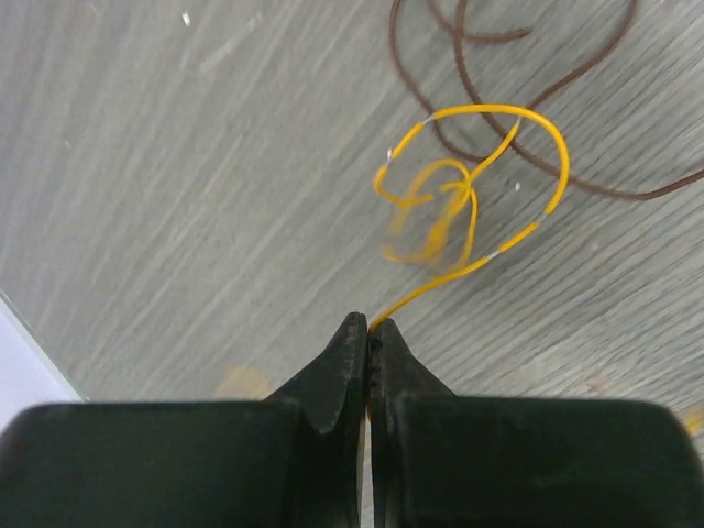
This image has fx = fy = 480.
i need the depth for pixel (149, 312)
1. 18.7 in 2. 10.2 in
2

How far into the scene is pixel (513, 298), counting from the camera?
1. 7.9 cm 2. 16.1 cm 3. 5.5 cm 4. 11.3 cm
2

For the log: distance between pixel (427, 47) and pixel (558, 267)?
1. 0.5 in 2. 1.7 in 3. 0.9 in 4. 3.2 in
4

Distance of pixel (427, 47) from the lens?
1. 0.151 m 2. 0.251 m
1

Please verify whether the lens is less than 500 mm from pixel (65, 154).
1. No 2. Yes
2

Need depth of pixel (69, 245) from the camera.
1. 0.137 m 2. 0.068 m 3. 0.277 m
3

